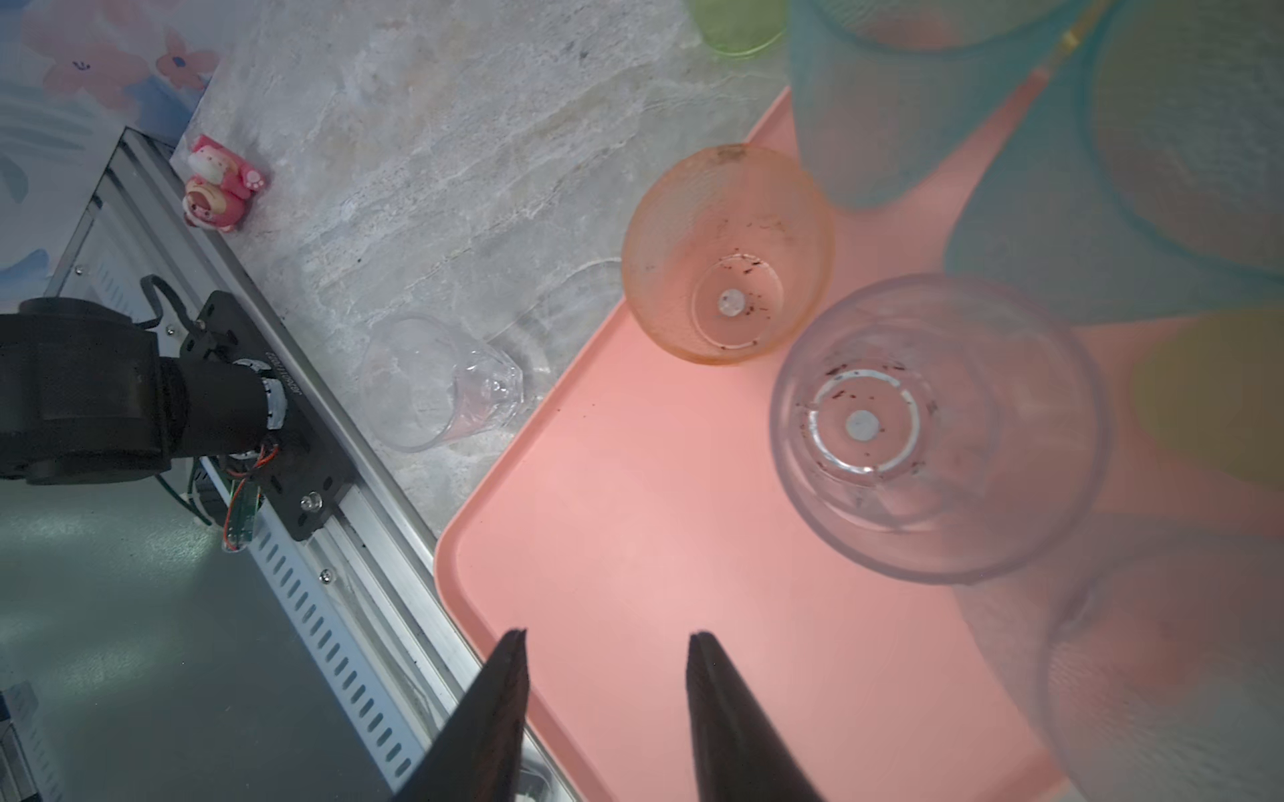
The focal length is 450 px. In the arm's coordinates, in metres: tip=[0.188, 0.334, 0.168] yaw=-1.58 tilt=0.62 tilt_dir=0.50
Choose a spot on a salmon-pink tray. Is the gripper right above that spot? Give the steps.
Salmon-pink tray: pixel (630, 536)
Where the gripper would land: (698, 521)
Gap right in the picture: about -0.038 m
Gap up in the picture: about -0.009 m
Picture right, in the arm's axes = (cos(yaw), sin(yaw)) = (cos(-1.58), sin(-1.58)) = (-0.009, -1.000)
Picture up, in the arm's axes = (-sin(yaw), cos(yaw)) = (1.000, -0.009)
Move = gap right * picture right + gap up * picture up = -0.038 * (-0.009, -1.000) + (-0.009) * (1.000, -0.009) = (-0.009, 0.038) m
New position = tip + move = (0.188, 0.334) + (-0.009, 0.038) = (0.179, 0.372) m
Length of the move = sqrt((-0.009)^2 + 0.038^2) = 0.039 m
Lined up (within 0.02 m)? 0.039 >= 0.02, so no
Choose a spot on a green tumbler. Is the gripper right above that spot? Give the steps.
Green tumbler: pixel (751, 35)
Where the gripper would land: (698, 521)
Gap right in the picture: about 0.033 m
Gap up in the picture: about 0.239 m
Picture right, in the arm's axes = (cos(yaw), sin(yaw)) = (cos(-1.58), sin(-1.58)) = (-0.009, -1.000)
Picture up, in the arm's axes = (-sin(yaw), cos(yaw)) = (1.000, -0.009)
Move = gap right * picture right + gap up * picture up = 0.033 * (-0.009, -1.000) + 0.239 * (1.000, -0.009) = (0.239, -0.035) m
New position = tip + move = (0.188, 0.334) + (0.239, -0.035) = (0.427, 0.299) m
Length of the move = sqrt(0.239^2 + (-0.035)^2) = 0.242 m
Lined up (within 0.02 m)? 0.242 >= 0.02, so no
